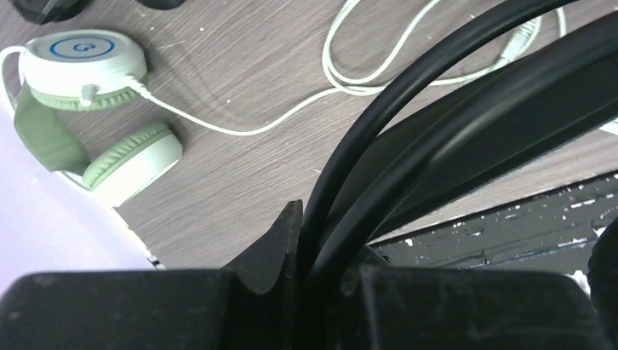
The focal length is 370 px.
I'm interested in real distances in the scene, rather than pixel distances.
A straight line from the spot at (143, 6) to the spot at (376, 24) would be 9 inches long.
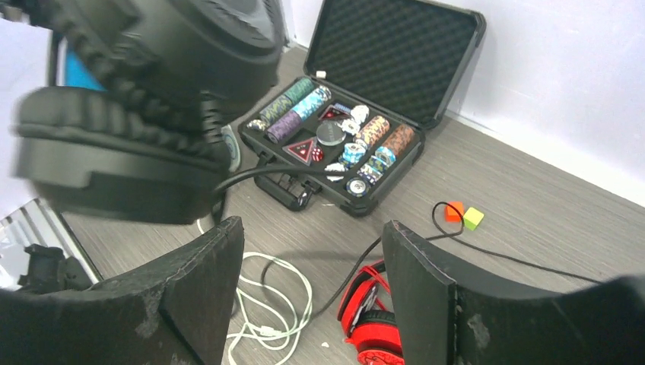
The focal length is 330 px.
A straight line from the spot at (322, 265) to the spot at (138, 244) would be 14 inches long.
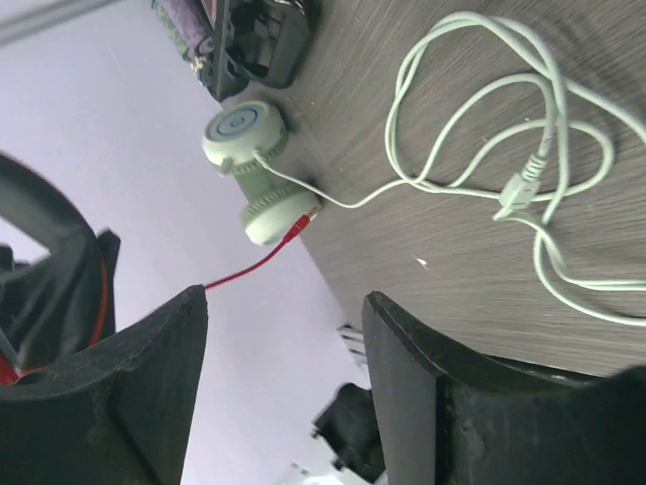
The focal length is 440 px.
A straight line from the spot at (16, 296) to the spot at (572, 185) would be 13 inches long.
